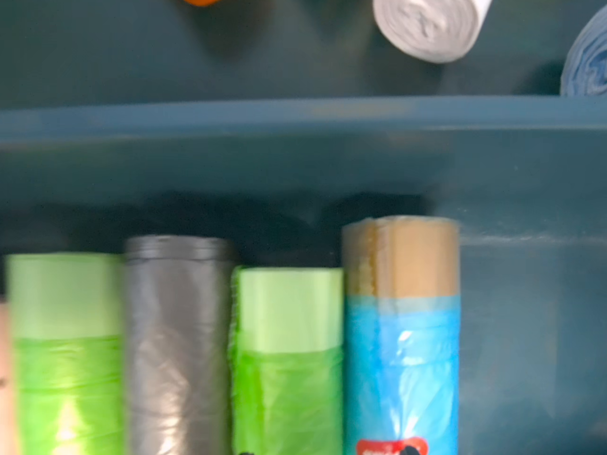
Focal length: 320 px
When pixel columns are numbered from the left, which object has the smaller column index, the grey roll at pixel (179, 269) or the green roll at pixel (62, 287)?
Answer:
the green roll
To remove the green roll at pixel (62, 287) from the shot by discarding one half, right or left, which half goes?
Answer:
left
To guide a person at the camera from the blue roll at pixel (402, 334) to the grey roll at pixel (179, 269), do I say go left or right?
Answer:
left
